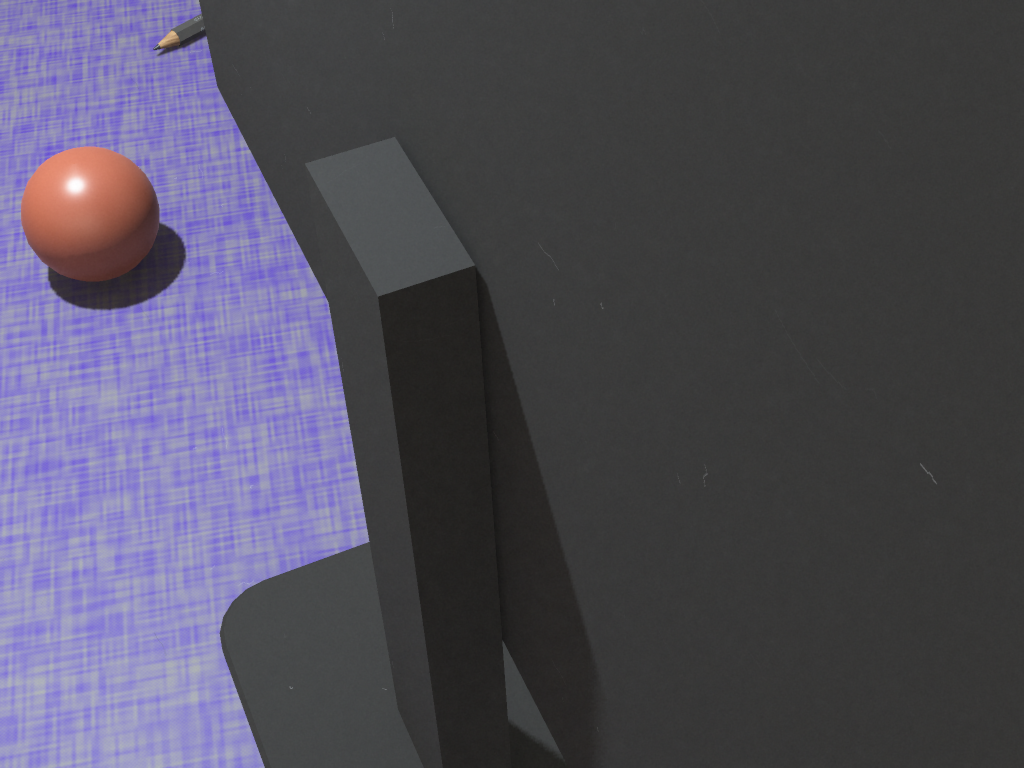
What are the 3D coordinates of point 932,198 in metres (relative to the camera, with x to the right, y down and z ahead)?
(0.048, -0.021, 0.177)

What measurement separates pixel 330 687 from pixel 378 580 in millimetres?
96

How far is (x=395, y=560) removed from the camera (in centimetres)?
47.8

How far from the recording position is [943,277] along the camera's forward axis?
0.592ft

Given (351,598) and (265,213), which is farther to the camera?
(265,213)

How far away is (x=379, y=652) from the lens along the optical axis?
617 mm

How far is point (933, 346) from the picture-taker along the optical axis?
0.616 ft

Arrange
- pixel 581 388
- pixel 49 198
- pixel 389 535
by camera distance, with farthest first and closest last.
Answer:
pixel 49 198
pixel 389 535
pixel 581 388

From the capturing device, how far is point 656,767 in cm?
37.2

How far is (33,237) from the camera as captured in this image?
75.0 centimetres

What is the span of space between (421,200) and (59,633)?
0.336 m

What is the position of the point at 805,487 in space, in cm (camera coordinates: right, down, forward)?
(4.5, 1.6, 23.7)

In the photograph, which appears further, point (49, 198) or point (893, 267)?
point (49, 198)

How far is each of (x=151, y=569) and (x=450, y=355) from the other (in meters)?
0.316

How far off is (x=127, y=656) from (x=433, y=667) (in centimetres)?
19.9

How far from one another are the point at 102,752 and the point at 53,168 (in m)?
0.292

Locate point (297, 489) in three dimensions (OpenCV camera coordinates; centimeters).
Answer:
(-9.5, 4.7, 68.9)

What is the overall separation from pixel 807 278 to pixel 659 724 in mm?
171

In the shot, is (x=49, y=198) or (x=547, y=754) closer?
(x=547, y=754)

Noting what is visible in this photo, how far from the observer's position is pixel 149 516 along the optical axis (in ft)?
2.235

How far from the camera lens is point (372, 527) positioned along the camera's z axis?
0.502 meters

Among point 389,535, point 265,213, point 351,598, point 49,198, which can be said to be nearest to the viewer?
point 389,535

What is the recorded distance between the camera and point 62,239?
74.1cm
